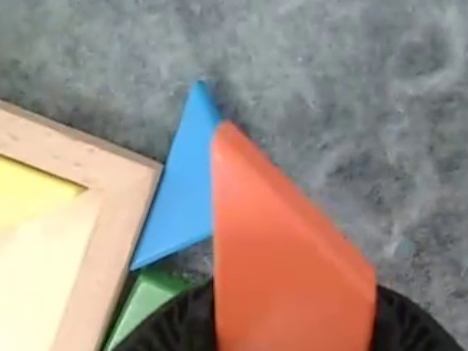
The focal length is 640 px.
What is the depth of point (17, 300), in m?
0.16
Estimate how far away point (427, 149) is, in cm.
15.9
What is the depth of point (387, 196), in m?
0.16
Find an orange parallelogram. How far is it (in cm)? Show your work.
Location: (282, 242)
Edges: (217, 314), (374, 310)
Size in the image = √((374 − 217)² + (314 − 310)²) = 157 px
Actual size ≈ 2.8 cm
Depth = focal length × actual size ÷ size in the image = 640 × 2.8 ÷ 157 = 11.4 cm
